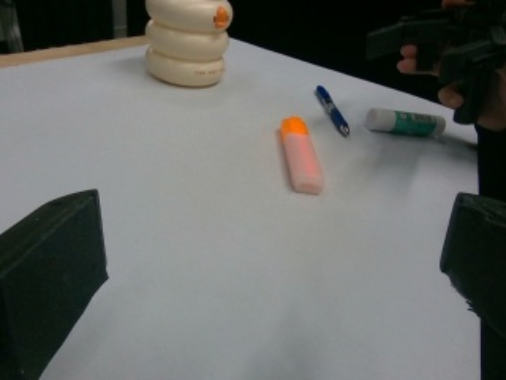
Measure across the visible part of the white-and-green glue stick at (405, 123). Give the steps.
Real span ≈ 10.3 cm
Edges: (365, 118), (445, 128)
Apparent span = √((445 - 365)² + (128 - 118)²) = 81 px
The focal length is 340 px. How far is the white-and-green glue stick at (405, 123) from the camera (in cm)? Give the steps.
Distance from the camera = focal length × real span / apparent span = 340 × 10.3 / 81 = 43.2 cm
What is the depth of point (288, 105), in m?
0.44
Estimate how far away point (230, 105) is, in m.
0.41
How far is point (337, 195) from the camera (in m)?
0.29
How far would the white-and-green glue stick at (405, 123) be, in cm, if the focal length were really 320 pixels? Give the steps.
Distance from the camera = focal length × real span / apparent span = 320 × 10.3 / 81 = 40.7 cm
